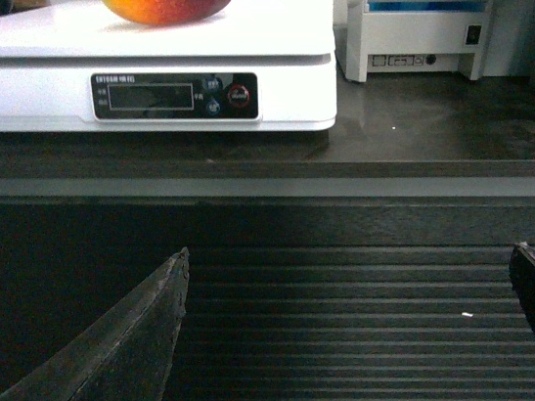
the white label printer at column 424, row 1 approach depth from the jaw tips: 411 millimeters.
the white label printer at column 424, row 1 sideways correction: 114 millimeters to the right.
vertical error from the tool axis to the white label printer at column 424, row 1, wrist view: 15 millimeters up.
